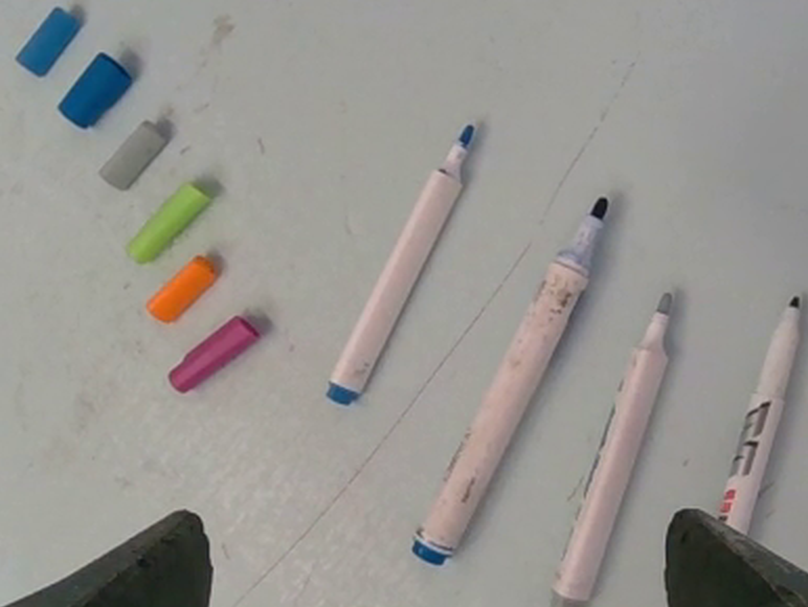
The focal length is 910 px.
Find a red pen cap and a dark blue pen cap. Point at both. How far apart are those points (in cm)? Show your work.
Red pen cap: pixel (237, 335), depth ≈ 35.6 cm
Dark blue pen cap: pixel (101, 84), depth ≈ 38.3 cm
Offset across the image ≈ 12.8 cm
Depth offset = 38.3 - 35.6 = 2.7 cm
Total distance = √(offset across the image² + depth offset²) = √(12.8² + 2.7²) = 13.1 cm
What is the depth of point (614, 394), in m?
0.307
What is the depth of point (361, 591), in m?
0.339
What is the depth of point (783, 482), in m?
0.286
